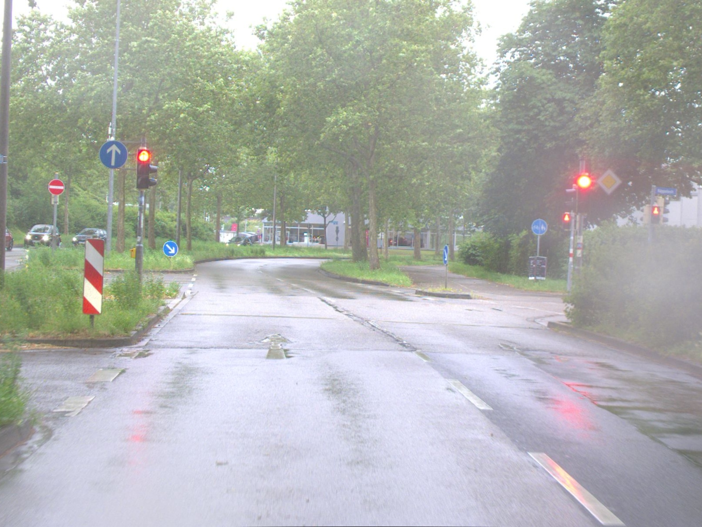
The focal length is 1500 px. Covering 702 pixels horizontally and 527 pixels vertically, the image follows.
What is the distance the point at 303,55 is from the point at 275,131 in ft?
15.4

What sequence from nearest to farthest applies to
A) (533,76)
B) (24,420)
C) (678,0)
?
(24,420) < (678,0) < (533,76)

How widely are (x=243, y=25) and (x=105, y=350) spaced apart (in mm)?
61152

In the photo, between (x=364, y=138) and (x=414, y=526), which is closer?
(x=414, y=526)

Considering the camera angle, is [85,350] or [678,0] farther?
[678,0]

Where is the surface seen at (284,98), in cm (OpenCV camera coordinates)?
(-299, -744, 6812)

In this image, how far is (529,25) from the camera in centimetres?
7064

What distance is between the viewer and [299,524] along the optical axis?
8.15 metres

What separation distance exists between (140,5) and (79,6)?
122 inches

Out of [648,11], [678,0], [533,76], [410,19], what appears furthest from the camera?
[533,76]

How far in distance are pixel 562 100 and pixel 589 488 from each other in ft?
189

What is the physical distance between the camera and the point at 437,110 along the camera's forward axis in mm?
64350

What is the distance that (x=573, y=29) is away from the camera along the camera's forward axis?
70169 millimetres

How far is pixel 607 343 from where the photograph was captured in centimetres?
2407

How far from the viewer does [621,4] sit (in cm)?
7075

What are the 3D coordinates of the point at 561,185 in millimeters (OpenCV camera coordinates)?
(9450, -3451, 67413)

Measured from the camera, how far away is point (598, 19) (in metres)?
68.6

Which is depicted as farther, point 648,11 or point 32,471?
point 648,11

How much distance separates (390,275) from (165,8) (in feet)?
51.8

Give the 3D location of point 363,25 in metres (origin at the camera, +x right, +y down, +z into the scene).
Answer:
(0.50, -9.79, 62.18)

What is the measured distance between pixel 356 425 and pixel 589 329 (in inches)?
599

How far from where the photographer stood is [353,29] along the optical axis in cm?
6116

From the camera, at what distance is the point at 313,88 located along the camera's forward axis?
62.3m
